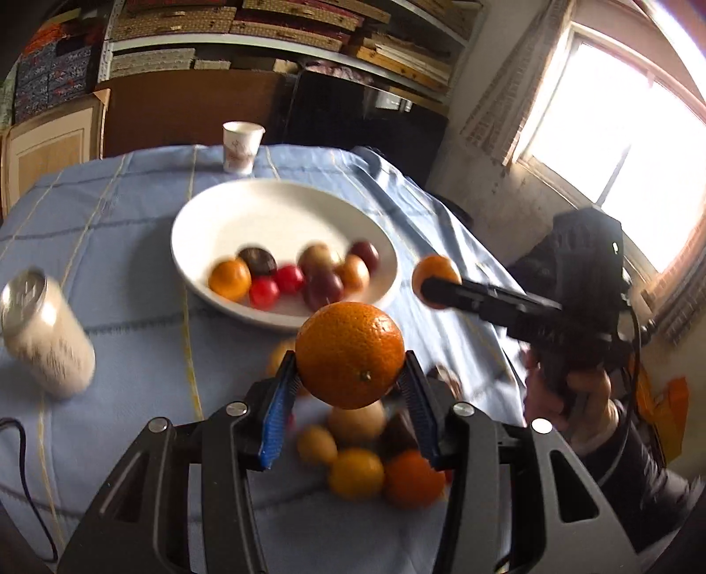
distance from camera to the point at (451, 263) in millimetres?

About 189mm.

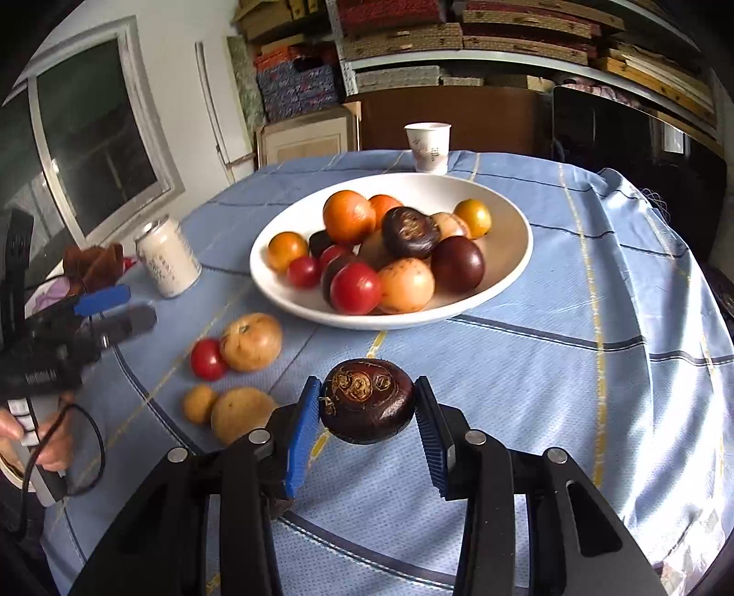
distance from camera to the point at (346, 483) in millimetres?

About 129mm.

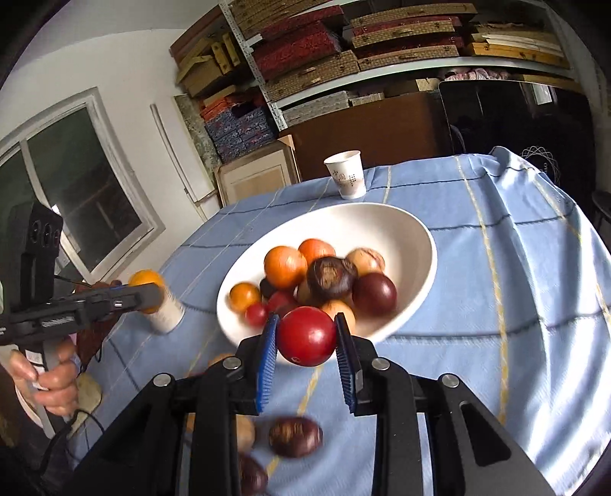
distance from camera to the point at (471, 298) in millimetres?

About 181mm.

